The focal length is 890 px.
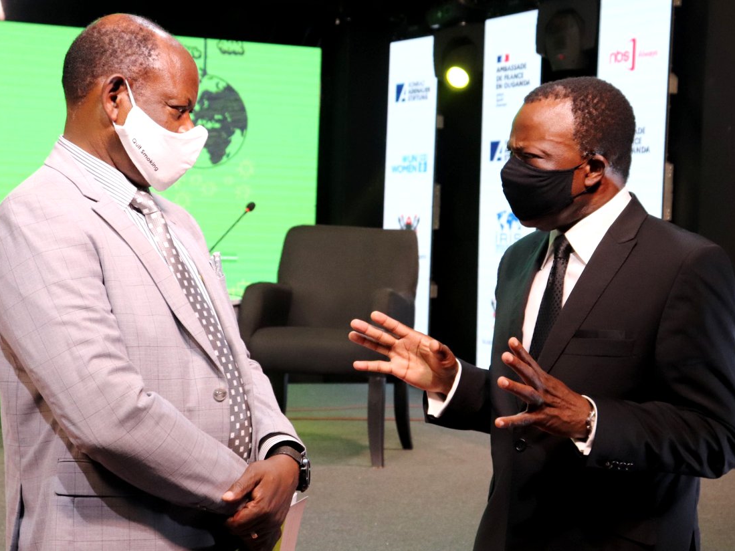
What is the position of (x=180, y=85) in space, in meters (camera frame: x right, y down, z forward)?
(-0.31, -0.32, 1.50)

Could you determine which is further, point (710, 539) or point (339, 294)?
point (339, 294)

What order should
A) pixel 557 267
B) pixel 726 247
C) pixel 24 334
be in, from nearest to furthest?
pixel 24 334 < pixel 557 267 < pixel 726 247

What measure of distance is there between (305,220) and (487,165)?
1.83 metres

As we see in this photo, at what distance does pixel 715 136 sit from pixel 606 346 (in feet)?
11.3

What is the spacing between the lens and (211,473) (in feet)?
4.34

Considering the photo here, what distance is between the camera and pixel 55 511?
4.30 feet

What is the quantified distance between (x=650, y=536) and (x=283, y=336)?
10.2 ft

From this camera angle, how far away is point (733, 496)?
3.94 metres

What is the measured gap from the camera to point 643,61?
5102 mm

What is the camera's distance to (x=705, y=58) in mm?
4644

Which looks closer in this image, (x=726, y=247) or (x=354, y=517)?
(x=354, y=517)

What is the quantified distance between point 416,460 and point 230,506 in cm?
320

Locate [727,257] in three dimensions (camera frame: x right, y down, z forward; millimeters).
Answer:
(601, -31, 1480)

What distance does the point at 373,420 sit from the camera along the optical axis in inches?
169

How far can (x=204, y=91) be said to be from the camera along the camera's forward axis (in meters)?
7.30

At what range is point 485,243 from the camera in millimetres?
6494

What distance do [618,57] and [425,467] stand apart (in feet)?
8.95

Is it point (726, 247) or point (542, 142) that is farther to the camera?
point (726, 247)

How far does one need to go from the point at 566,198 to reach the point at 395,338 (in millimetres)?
408

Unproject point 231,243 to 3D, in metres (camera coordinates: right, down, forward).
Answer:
(-1.13, -0.27, 7.42)

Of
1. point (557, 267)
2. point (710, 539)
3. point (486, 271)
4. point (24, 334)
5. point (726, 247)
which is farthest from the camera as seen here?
point (486, 271)

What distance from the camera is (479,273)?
21.6 ft
